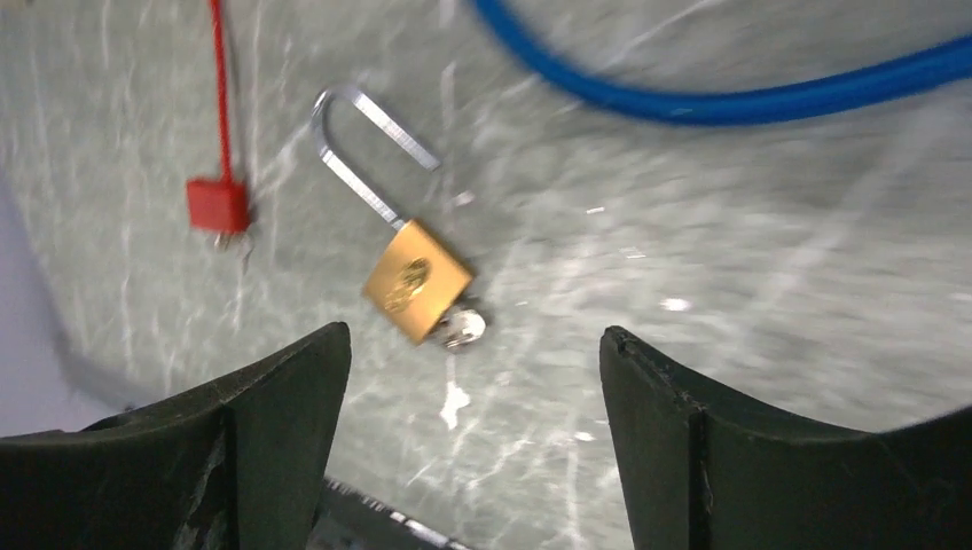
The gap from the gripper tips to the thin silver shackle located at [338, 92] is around 18 centimetres.
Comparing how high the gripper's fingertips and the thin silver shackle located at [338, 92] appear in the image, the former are lower.
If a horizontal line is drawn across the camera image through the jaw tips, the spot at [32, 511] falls below it.
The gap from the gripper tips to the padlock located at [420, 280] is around 12 centimetres.
